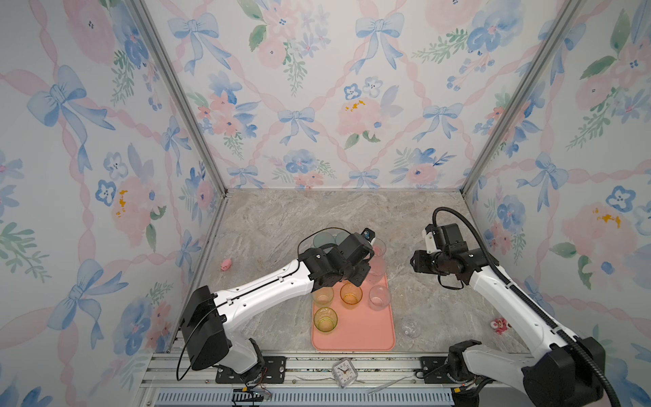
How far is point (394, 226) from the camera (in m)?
1.117
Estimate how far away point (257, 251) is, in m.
1.027
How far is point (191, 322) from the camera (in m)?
0.440
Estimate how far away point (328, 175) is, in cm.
123.1
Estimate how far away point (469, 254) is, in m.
0.580
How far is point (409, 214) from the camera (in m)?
1.160
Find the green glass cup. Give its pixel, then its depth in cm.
(326, 319), 84.6 cm
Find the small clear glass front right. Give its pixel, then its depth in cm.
(411, 328), 82.4 cm
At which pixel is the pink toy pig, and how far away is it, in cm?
(225, 265), 95.6 cm
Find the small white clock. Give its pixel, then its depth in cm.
(344, 371), 73.8 cm
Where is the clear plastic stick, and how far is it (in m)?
(383, 387), 0.732 m
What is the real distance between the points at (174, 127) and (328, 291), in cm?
79.9
